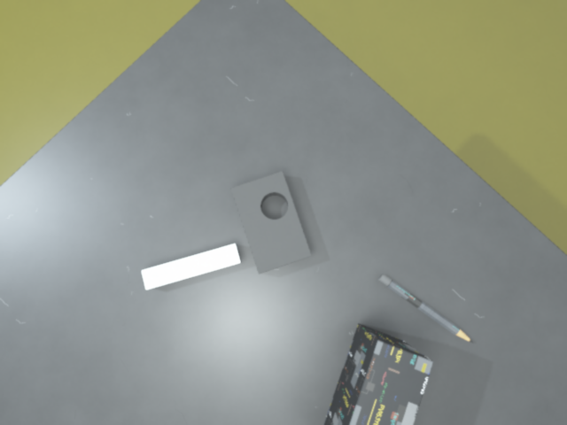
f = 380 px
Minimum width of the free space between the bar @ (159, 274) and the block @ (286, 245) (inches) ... 0.6 inches
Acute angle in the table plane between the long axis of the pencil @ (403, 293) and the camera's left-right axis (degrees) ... 36 degrees
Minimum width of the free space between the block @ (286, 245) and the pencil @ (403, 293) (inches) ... 3.2 inches
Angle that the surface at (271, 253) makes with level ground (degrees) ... 0 degrees
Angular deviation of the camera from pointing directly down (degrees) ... 7 degrees
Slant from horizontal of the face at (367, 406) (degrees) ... 0 degrees
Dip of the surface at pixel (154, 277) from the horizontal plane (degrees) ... 0 degrees
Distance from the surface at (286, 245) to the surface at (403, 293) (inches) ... 5.6 inches
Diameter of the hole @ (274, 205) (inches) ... 1.2 inches
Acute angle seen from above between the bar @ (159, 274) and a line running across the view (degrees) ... 16 degrees
